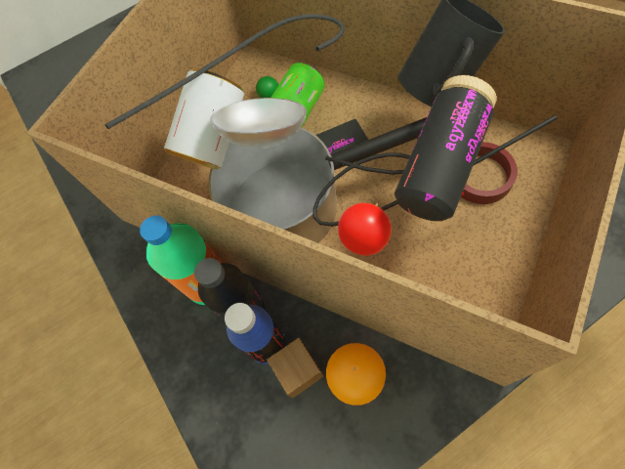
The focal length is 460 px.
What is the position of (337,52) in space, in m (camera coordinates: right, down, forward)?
(0.042, -0.303, 0.758)

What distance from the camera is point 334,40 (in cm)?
60.8

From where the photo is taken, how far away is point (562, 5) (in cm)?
52.3

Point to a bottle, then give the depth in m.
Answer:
[254,331], 0.499 m

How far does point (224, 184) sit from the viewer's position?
670 mm

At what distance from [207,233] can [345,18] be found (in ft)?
1.289

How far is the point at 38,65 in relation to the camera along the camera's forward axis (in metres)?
0.895

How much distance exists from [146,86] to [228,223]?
308 millimetres

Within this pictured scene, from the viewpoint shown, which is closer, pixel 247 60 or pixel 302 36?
pixel 302 36

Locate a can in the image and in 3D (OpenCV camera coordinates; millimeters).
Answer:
(195, 117), at (-141, -141, 559)

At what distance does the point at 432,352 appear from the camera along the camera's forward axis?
22.48 inches

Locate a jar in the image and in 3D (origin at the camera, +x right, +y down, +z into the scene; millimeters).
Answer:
(446, 149), at (134, -85, 452)

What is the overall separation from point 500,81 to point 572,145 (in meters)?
0.152

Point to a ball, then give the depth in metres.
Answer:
(266, 86), 0.756 metres

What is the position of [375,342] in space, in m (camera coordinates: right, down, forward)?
(0.084, 0.143, 0.600)

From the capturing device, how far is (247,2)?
75.4cm

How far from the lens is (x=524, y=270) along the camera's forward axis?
614mm

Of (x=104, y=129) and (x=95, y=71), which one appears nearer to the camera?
(x=95, y=71)

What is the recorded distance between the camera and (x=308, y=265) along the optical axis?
48.1 cm

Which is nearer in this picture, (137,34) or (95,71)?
(95,71)

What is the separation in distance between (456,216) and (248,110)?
328 millimetres
